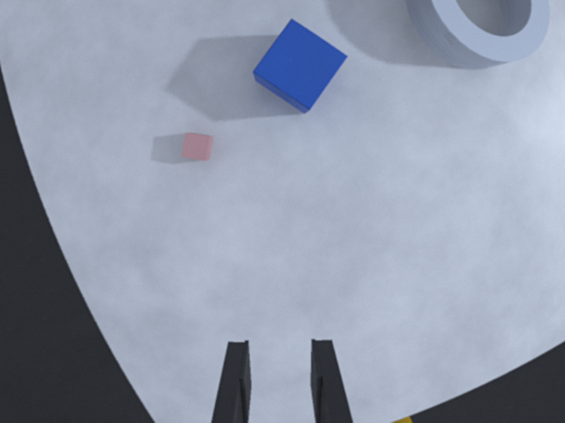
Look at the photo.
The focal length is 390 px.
What tool-frame translation puts the tip on the cube at (197,146) (m)? Answer: 0.060 meters to the left, then 0.064 meters up, then 0.176 meters forward
What tool-frame translation puts the tip on the cube at (298,66) (m)? Answer: 0.014 meters to the right, then 0.119 meters up, then 0.150 meters forward
Figure out the distance from the fingertips to the spot at (485,256). [m] Answer: 0.276 meters
Relative to the TCP, is the spot at (147,304) off to the right? Return a boolean. Answer: false
